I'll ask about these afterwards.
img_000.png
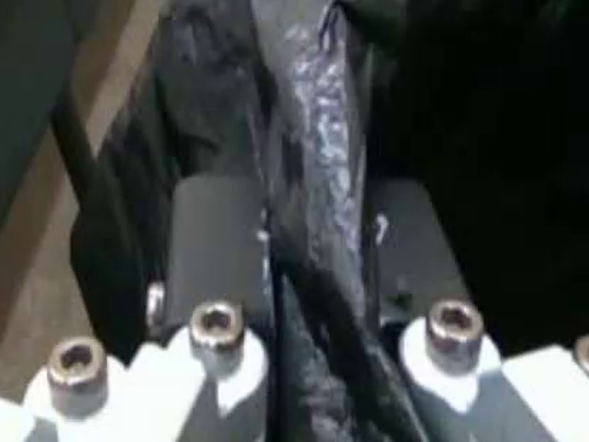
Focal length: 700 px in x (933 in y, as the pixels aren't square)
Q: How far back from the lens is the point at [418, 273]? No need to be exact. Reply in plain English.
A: Judging by eye, the point at [418, 273] is 107 mm from the camera.
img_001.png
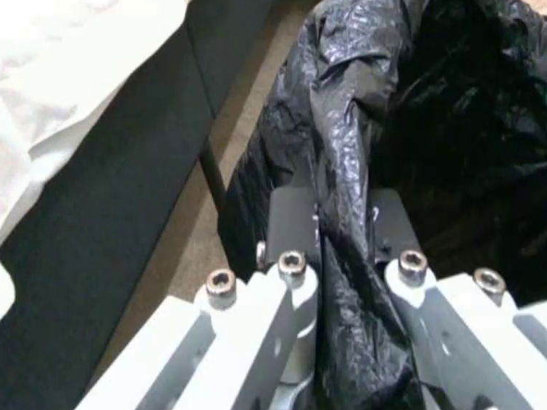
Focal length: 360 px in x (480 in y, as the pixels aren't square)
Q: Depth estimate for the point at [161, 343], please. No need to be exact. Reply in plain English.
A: The distance from the camera to the point at [161, 343] comes out to 79 mm.
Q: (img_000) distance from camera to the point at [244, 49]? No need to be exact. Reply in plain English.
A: Looking through the camera, the point at [244, 49] is about 125 mm away.
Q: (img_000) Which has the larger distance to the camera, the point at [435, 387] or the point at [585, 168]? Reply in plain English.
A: Out of the point at [435, 387] and the point at [585, 168], the one further from the camera is the point at [585, 168].
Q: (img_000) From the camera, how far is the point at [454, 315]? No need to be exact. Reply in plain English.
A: Along the camera's viewing axis, the point at [454, 315] is 99 mm out.
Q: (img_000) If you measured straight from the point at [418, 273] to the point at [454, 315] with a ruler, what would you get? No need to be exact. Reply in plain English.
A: The vector from the point at [418, 273] to the point at [454, 315] has a length of 10 mm.
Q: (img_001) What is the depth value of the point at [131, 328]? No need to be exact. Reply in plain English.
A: Seen from the camera, the point at [131, 328] lies at a depth of 557 mm.
